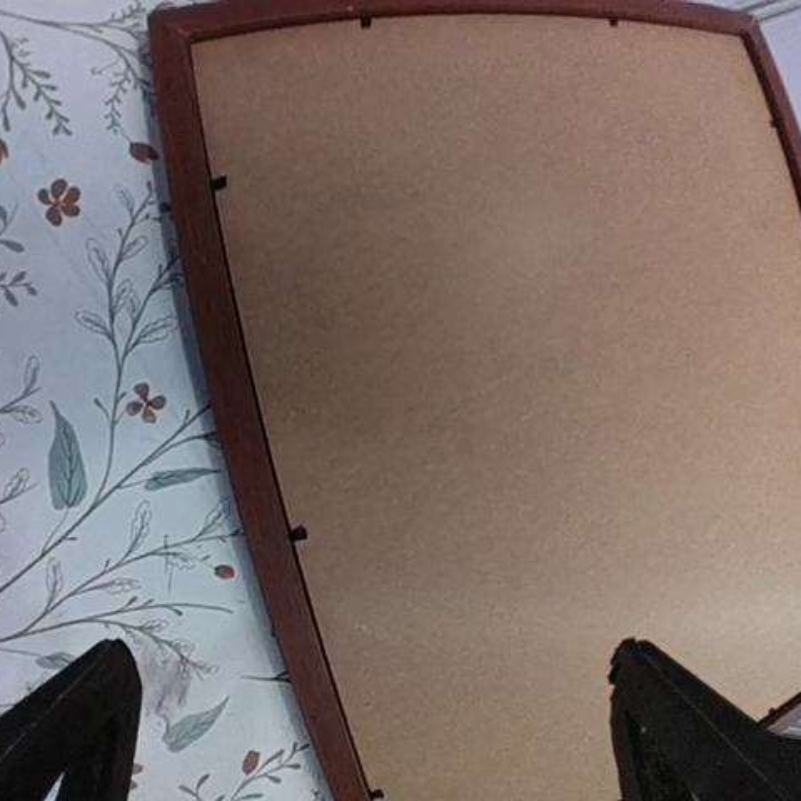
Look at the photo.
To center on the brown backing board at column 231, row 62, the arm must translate left.
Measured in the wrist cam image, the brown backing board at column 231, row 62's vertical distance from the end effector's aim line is 12.2 centimetres up.
